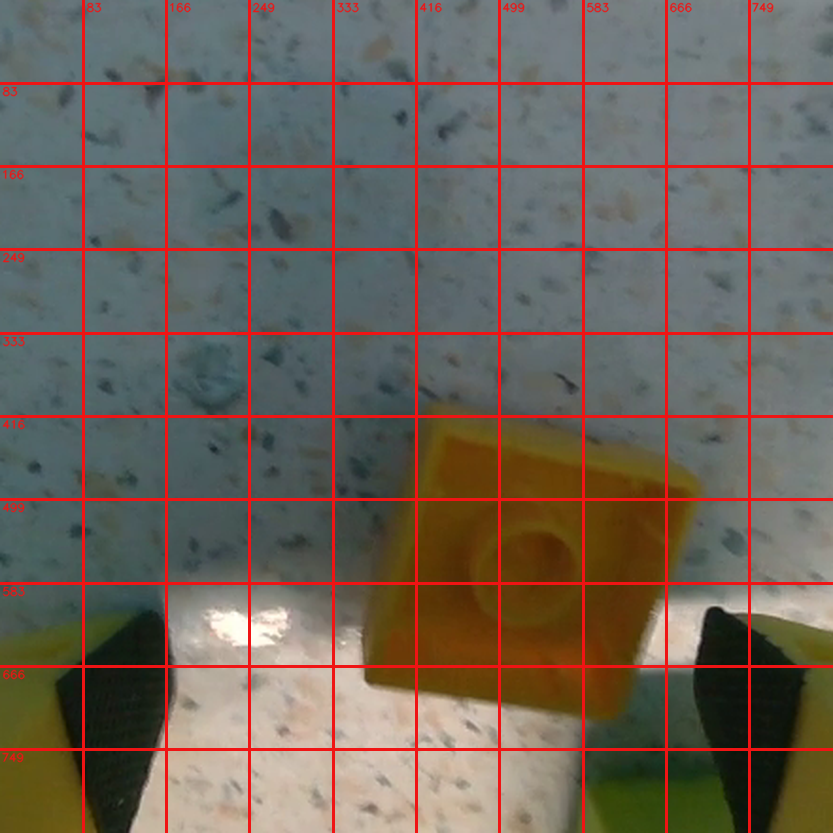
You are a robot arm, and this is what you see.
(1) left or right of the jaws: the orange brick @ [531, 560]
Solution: Easy: right.
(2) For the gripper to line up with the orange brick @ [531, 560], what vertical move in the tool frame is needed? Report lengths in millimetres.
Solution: I'd say 15 mm up.
